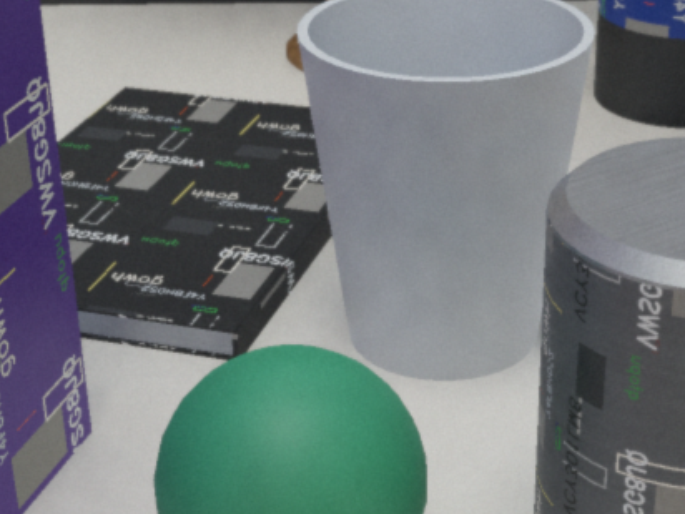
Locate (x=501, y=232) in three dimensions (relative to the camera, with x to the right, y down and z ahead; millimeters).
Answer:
(47, -7, 452)

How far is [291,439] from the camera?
349mm

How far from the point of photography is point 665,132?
649 millimetres

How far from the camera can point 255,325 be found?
0.503 metres

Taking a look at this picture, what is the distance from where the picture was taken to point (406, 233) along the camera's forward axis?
451 millimetres

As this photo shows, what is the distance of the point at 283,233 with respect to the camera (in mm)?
548

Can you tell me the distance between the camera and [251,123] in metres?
0.637

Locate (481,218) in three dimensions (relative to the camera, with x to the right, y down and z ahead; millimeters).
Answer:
(40, -11, 447)

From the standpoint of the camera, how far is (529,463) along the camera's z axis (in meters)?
0.440

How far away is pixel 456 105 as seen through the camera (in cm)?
42.4
